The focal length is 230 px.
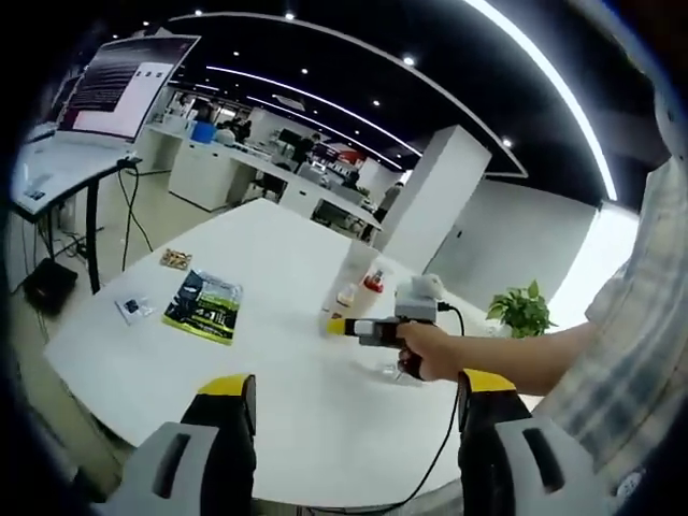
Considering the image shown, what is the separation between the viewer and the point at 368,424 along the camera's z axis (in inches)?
11.14

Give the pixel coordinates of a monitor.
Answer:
[118, 81]

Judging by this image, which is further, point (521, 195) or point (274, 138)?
point (274, 138)

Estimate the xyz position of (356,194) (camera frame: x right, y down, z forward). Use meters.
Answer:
(0.034, -1.249, 3.473)

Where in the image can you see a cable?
[442,450]

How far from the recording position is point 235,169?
2.27 m

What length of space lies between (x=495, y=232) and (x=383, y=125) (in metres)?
3.23

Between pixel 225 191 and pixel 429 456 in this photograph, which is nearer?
pixel 429 456

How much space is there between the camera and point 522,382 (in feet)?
0.66

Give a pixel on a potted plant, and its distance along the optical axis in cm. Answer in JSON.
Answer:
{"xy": [522, 310], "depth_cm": 80.4}

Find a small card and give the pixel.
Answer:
(131,309)

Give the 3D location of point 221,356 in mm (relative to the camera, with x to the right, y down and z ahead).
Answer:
(-182, 115, 259)

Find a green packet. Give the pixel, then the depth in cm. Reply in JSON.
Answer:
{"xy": [204, 304], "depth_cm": 31.1}

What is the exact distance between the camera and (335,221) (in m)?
3.45

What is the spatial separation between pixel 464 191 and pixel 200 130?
11.358 ft

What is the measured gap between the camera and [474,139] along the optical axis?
2.34m

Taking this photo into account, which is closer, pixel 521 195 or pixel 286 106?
pixel 521 195

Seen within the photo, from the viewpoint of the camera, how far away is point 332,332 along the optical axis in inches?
14.01

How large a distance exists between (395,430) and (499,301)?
1016mm

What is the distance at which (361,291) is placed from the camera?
426mm

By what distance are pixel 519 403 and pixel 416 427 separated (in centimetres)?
32.9

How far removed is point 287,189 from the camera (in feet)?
7.22

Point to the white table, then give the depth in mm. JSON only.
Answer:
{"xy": [269, 355], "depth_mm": 312}
